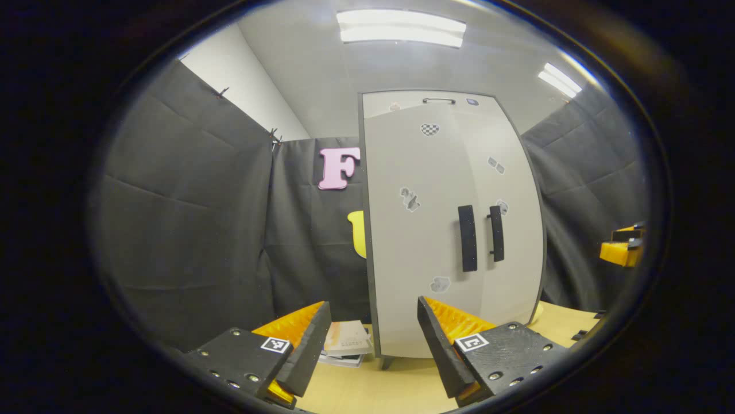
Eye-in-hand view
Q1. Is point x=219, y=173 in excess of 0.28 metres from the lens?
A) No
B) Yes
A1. B

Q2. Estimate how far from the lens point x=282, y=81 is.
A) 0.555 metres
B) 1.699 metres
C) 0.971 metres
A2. B

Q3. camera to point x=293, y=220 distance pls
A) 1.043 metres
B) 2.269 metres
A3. A

